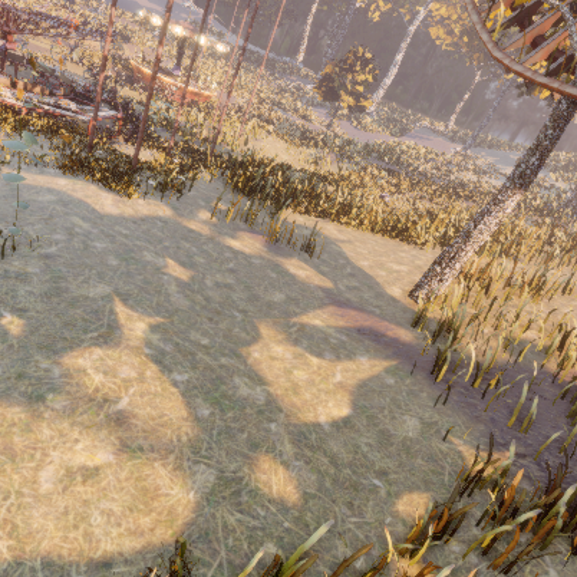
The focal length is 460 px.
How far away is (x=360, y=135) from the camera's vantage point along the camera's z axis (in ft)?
177

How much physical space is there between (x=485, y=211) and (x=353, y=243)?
21.1 feet

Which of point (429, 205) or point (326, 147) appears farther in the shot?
point (326, 147)

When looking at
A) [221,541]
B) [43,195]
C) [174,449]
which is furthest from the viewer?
[43,195]

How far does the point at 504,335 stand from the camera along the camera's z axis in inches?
522

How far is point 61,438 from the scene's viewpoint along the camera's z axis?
5825mm

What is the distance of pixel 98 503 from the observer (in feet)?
17.2

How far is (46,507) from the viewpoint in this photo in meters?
4.91

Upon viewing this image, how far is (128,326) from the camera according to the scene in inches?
343

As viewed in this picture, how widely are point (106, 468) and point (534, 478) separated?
25.4 ft

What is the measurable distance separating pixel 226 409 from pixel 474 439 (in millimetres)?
5262

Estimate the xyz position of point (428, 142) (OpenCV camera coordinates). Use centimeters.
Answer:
(1617, -1692, 6013)

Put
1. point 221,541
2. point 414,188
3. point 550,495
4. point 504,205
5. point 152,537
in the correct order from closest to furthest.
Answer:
point 152,537 → point 221,541 → point 550,495 → point 504,205 → point 414,188

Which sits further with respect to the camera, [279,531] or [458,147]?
[458,147]

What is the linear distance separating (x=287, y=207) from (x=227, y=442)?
50.7 feet

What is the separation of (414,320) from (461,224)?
13794 mm

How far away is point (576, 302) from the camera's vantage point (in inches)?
734

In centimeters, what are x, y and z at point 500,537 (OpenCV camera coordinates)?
(313, 375, 688)

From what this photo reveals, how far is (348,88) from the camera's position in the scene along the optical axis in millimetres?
47291

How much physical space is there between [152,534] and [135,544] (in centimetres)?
26

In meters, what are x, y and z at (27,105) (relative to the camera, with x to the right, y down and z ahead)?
(-4.53, -3.12, 7.88)

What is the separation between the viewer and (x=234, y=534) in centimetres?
569

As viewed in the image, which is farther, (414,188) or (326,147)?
(326,147)
